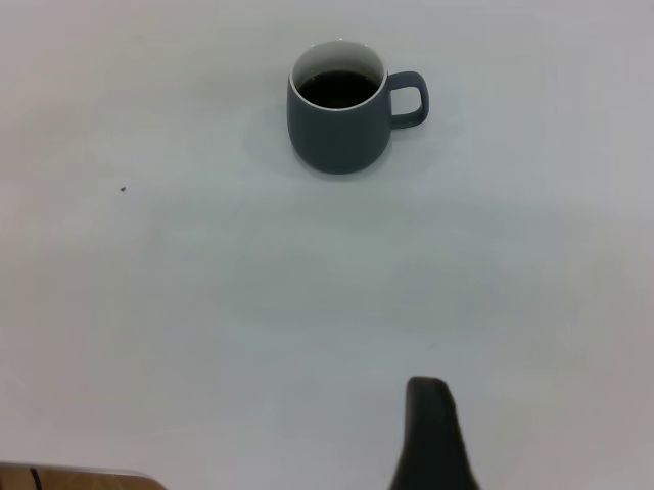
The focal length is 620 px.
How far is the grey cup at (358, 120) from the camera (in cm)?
54.7
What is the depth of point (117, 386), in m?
0.48
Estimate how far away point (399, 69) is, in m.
0.65
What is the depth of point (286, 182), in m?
0.58
